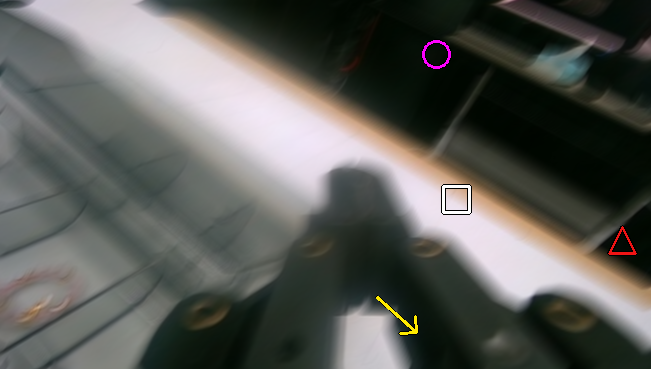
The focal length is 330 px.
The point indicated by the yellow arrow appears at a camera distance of 0.07 m.
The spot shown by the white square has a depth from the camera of 0.33 m.
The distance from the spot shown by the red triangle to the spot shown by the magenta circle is 1.06 m.
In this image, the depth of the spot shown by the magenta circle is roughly 1.44 m.
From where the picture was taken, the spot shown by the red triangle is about 1.32 m away.
